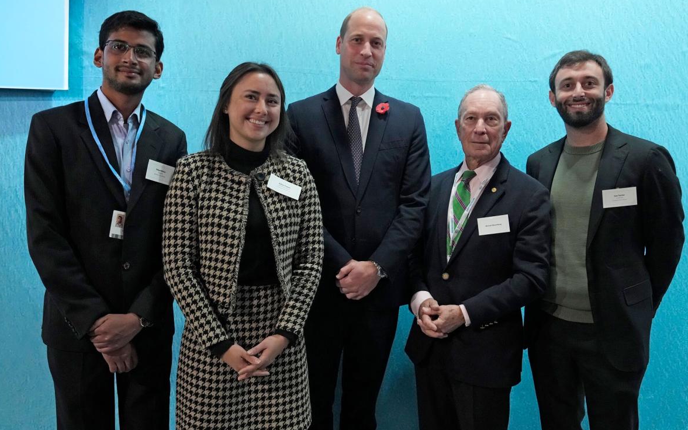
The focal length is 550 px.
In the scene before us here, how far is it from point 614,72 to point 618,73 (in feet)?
0.08

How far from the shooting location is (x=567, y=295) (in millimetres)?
2298

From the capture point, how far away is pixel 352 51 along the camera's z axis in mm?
2380

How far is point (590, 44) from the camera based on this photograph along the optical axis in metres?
2.95

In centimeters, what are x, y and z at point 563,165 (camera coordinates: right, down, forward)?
(98, -22, 245)

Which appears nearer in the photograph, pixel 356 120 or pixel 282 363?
pixel 282 363

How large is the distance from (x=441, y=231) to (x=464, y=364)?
1.77ft

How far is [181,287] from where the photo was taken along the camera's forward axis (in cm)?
179

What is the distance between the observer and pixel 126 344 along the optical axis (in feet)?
6.41

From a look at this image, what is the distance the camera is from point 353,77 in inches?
94.6

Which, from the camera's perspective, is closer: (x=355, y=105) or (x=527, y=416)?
(x=355, y=105)

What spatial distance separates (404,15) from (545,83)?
2.80ft

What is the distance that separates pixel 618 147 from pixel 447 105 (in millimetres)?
981

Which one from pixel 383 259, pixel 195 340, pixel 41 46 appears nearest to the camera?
pixel 195 340

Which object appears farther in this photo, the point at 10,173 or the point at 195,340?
the point at 10,173

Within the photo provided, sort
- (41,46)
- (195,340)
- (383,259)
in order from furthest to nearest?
1. (41,46)
2. (383,259)
3. (195,340)

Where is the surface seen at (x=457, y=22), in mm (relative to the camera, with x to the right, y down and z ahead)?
(621, -1055, 2992)

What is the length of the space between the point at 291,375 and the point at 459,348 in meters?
0.68

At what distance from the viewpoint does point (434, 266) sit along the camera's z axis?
7.51 feet

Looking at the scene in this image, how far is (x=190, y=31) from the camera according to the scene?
294cm

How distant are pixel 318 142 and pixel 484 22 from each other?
51.3 inches

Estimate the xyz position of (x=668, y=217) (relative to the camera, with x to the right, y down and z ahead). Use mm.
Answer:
(1319, 11, 2231)

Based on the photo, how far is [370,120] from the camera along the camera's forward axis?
240 centimetres
